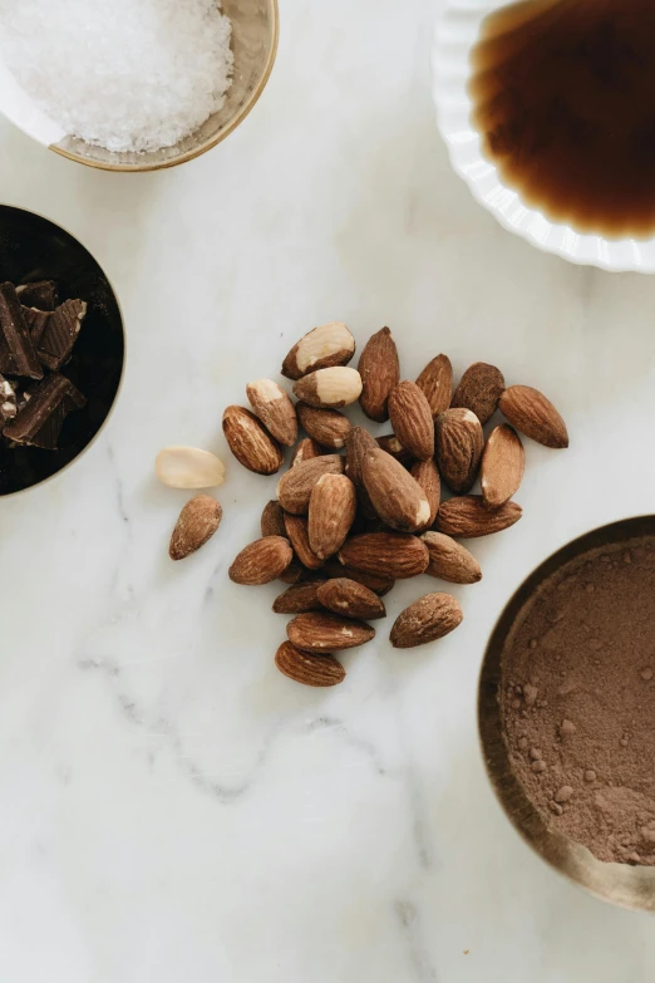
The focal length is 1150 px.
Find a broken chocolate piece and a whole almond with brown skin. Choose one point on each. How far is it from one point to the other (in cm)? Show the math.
Broken chocolate piece: pixel (60, 333), depth ≈ 27.5 cm
Whole almond with brown skin: pixel (378, 374), depth ≈ 28.4 cm
Offset across the image ≈ 7.7 cm
Depth offset = 28.4 - 27.5 = 0.9 cm
Distance = √(offset across the image² + depth offset²) = √(7.7² + 0.9²) = 7.8 cm
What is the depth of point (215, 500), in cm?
29.5
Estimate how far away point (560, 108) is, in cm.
27.9
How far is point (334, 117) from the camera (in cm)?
29.0
